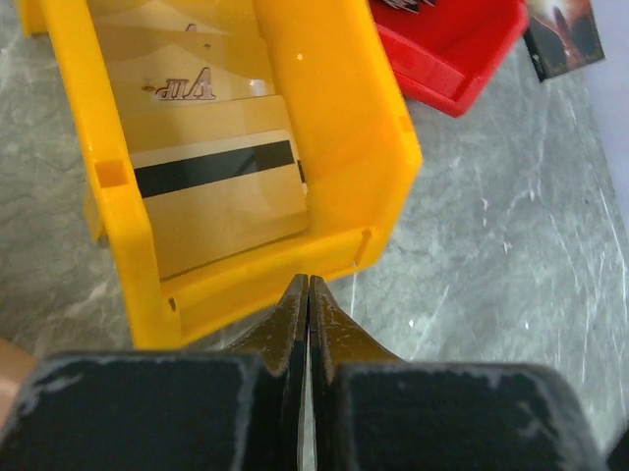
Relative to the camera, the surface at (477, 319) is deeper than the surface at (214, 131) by 10.1 centimeters.
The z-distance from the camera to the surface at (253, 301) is 16.1 centimeters.
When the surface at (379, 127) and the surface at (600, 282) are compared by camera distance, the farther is the surface at (600, 282).
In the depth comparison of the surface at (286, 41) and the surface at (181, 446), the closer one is the surface at (181, 446).
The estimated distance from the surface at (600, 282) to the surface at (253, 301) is 41.0 centimeters.
